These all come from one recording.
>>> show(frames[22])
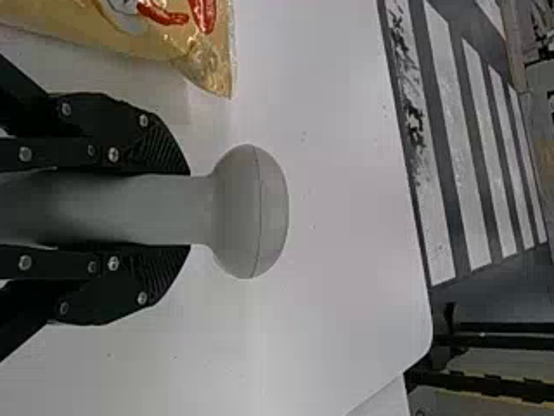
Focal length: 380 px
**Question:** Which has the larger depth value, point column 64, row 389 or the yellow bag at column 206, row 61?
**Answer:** the yellow bag at column 206, row 61

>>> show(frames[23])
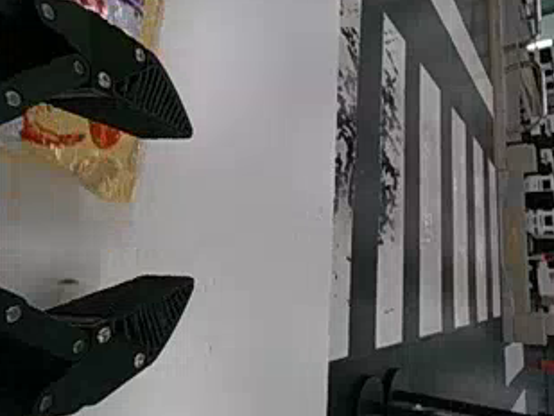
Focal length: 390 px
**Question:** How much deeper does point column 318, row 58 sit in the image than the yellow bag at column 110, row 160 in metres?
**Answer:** approximately 0.29 meters

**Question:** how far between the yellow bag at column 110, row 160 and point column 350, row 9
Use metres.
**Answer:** approximately 2.35 meters

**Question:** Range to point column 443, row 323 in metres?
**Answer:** approximately 3.26 meters

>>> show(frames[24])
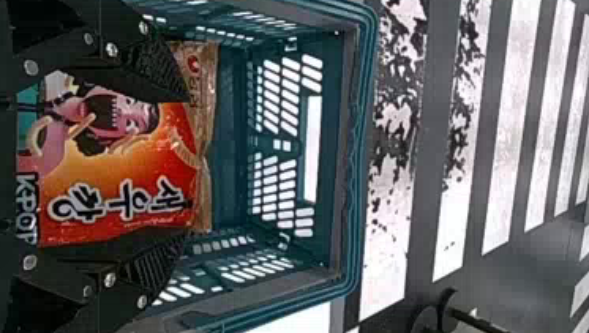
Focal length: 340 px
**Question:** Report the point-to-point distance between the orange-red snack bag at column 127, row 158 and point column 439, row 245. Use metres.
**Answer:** approximately 2.32 meters

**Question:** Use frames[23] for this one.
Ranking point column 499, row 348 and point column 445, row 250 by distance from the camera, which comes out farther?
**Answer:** point column 499, row 348

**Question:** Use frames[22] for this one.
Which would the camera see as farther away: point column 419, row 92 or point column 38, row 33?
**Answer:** point column 419, row 92

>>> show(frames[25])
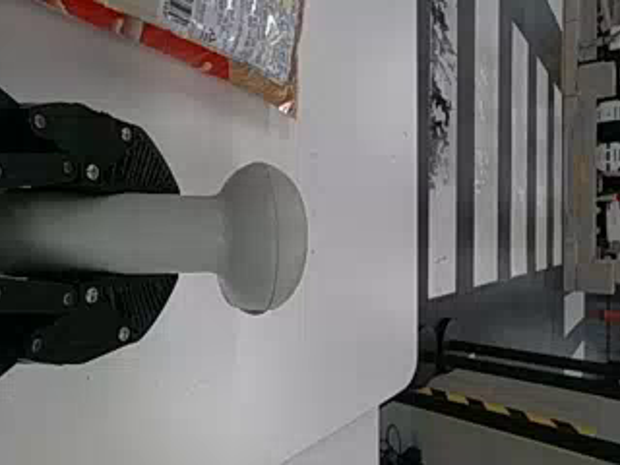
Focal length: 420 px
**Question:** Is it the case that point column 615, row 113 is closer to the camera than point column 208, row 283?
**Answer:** no

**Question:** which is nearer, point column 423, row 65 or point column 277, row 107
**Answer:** point column 277, row 107

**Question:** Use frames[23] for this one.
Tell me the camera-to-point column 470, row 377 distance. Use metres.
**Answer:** approximately 3.86 meters

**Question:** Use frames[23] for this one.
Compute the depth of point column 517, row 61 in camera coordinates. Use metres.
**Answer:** approximately 5.98 meters

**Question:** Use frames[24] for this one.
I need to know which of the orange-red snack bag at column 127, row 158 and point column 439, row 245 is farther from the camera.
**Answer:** point column 439, row 245

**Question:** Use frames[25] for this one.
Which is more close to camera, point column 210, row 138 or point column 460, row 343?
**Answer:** point column 210, row 138

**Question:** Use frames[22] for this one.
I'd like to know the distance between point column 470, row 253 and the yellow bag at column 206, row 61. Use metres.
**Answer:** approximately 2.98 meters

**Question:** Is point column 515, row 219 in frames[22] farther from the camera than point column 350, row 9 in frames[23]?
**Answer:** yes

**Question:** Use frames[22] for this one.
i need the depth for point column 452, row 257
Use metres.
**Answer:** approximately 2.51 meters

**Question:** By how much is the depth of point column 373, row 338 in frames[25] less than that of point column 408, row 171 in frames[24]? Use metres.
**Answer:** 1.41 meters

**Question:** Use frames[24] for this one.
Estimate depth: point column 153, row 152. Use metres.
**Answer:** approximately 0.26 meters

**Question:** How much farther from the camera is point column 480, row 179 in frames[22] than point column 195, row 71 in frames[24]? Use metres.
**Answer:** 2.97 meters

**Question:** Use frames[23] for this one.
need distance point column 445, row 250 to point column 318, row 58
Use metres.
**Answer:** approximately 3.27 meters

